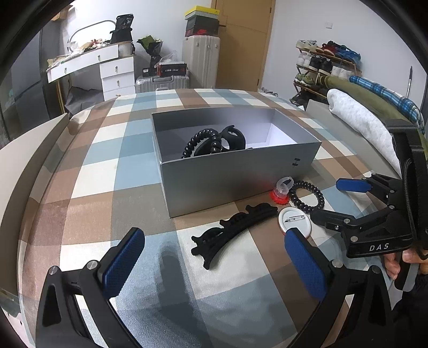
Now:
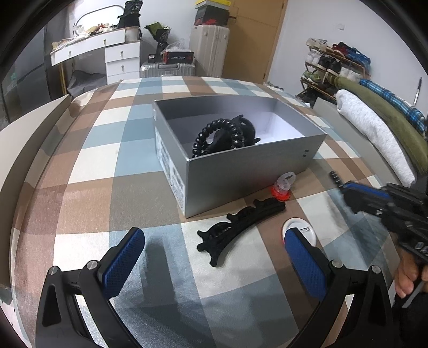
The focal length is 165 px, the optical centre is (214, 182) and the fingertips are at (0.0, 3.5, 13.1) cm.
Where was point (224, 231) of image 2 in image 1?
[217, 235]
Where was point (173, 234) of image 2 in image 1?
[169, 241]
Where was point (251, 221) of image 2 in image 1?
[244, 226]
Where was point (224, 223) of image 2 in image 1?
[216, 229]
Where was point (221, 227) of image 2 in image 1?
[213, 232]
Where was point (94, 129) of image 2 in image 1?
[93, 146]
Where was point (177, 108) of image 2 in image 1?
[169, 120]
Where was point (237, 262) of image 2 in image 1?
[231, 264]
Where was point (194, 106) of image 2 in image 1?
[187, 118]
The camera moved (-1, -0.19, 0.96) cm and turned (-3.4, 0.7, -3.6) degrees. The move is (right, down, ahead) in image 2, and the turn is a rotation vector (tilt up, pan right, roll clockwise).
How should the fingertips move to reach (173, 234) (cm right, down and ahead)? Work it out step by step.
Same point in image 1: (169, 241)
Lens distortion: small
With the camera's turn undone = (169, 241) rotated by (3.4, -0.7, 3.6) degrees = (164, 227)
Disparity in x = 164 - 173 = -9 px, too small to triangulate
Depth ~ 12.4 cm
Right of the camera ~ -3.2 cm
Down from the camera ~ 4.1 cm
Offset = (right, down, depth) - fingertips = (-3.2, 4.1, 12.4) - (0.0, 3.5, 13.1) = (-3.2, 0.6, -0.7) cm
Between the fingers? maybe
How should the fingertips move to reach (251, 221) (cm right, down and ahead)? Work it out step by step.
Same point in image 1: (244, 226)
Lens distortion: too large to triangulate
Depth ~ 13.4 cm
Right of the camera ~ 3.2 cm
Down from the camera ~ 3.3 cm
Offset = (right, down, depth) - fingertips = (3.2, 3.3, 13.4) - (0.0, 3.5, 13.1) = (3.2, -0.2, 0.3) cm
Between the fingers? maybe
